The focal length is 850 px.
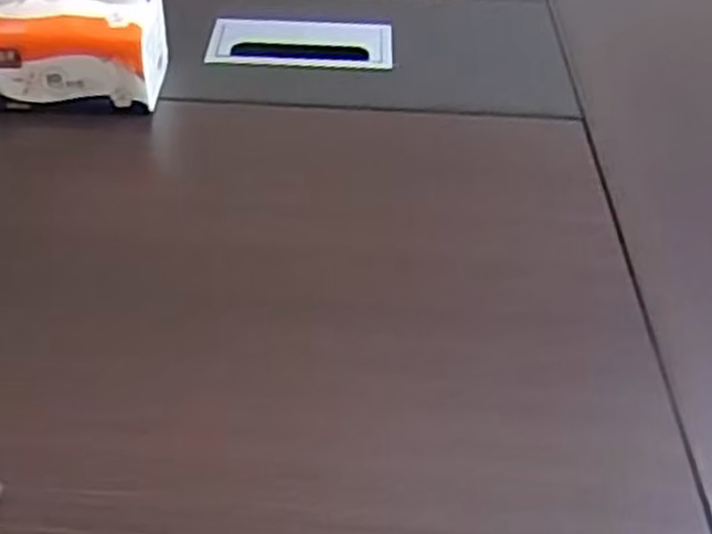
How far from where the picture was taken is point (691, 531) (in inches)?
16.32

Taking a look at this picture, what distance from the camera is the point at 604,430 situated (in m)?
0.463

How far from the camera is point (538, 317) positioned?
53.4 centimetres

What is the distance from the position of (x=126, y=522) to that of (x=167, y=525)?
2.0 centimetres

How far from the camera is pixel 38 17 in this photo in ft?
1.957

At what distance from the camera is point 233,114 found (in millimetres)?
710

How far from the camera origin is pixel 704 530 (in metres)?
0.417

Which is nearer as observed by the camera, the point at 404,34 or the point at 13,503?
the point at 13,503

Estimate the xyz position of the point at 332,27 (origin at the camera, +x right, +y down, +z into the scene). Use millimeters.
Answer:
(-21, -214, 760)

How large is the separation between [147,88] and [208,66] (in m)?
0.095

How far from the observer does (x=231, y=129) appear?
69.4 centimetres

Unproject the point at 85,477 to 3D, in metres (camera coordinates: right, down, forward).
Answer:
(-0.136, 0.106, 0.421)

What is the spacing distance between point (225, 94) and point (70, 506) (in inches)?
16.18

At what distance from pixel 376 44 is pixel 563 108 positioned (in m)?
0.164

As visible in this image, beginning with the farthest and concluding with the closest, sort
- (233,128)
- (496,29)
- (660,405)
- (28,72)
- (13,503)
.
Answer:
1. (496,29)
2. (233,128)
3. (28,72)
4. (660,405)
5. (13,503)

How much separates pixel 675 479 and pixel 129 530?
0.268 meters

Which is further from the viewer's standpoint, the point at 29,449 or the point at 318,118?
the point at 318,118

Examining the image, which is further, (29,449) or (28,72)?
(28,72)

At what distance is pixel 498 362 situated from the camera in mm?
512

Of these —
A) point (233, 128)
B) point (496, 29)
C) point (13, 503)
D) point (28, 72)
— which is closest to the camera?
point (13, 503)

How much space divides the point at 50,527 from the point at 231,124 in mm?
393

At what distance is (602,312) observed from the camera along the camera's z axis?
1.720 feet

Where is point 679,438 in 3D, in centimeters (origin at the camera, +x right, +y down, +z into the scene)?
(16.6, 8.8, 45.8)
